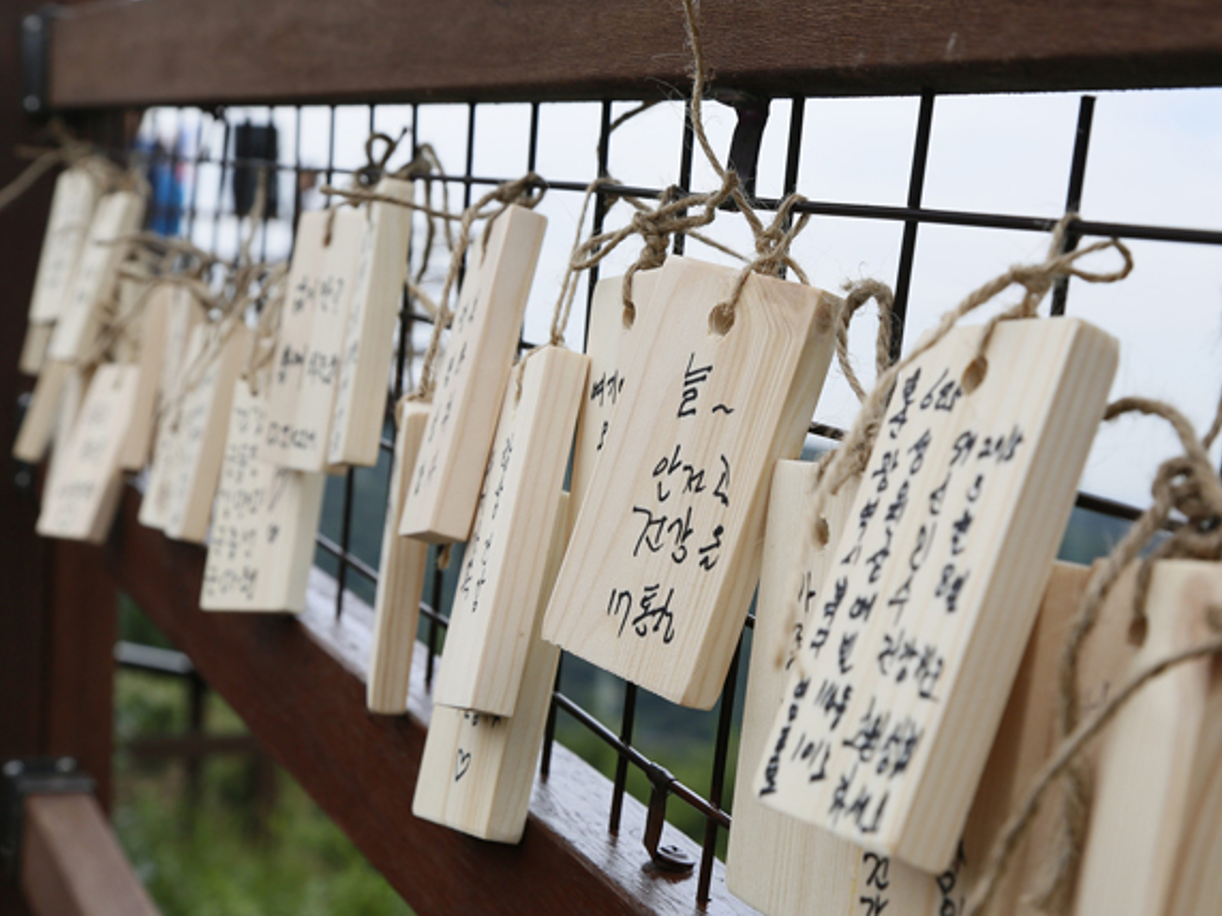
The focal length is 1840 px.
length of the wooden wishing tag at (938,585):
115mm.
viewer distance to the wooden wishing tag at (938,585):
383mm.
